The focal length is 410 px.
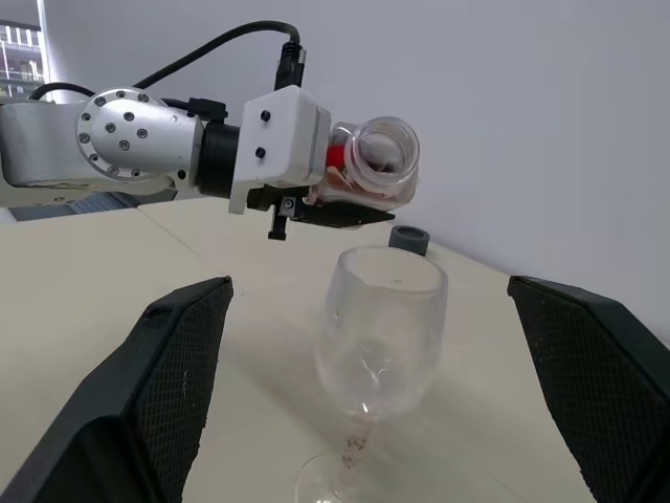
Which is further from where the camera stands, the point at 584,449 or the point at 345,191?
the point at 345,191

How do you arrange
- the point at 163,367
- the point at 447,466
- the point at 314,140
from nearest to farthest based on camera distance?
the point at 163,367 < the point at 314,140 < the point at 447,466

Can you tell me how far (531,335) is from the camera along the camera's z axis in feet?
0.305

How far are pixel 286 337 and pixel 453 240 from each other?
38.6 cm

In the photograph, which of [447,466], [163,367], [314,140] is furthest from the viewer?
[447,466]

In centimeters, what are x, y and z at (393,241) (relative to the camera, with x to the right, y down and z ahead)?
(9.4, -1.6, 66.1)

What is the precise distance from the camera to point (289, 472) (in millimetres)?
286

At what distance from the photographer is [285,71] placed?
210mm

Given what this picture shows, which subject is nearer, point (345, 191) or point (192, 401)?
point (192, 401)

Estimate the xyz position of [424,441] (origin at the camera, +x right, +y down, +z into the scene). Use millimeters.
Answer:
(70, 148, 322)

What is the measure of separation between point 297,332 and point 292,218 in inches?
7.89

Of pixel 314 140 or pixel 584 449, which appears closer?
pixel 584 449

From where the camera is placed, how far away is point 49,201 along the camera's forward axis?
0.252m

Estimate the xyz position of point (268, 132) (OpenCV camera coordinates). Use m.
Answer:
(-0.032, -0.058, 0.201)

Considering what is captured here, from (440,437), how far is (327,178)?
23.0 centimetres

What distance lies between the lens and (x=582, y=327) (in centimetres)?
7.5

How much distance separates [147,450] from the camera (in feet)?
0.198

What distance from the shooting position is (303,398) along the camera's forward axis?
34.8 centimetres

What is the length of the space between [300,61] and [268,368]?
0.265 m

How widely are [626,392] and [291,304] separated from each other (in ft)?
1.408

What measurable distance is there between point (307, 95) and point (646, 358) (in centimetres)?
17.1

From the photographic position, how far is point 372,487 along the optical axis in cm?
28.2

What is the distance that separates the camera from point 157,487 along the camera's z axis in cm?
6.3
